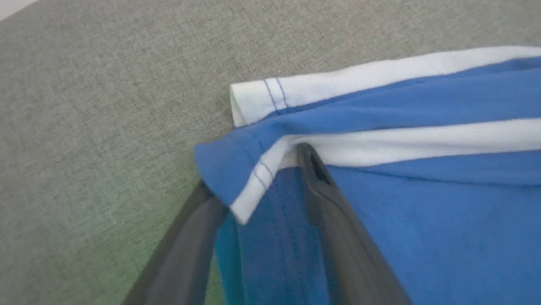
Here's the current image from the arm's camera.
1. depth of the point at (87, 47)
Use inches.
The camera is 3.4 inches from the point at (87, 47).
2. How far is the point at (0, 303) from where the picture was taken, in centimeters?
It's roughly 7.9 centimeters from the lens.
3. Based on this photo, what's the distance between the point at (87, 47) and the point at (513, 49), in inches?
approx 7.3 inches
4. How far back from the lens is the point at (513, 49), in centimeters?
Somewhere near 10.6 centimeters.
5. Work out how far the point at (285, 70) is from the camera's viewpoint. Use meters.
Its depth is about 0.094 meters.
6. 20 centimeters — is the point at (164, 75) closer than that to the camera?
Yep.
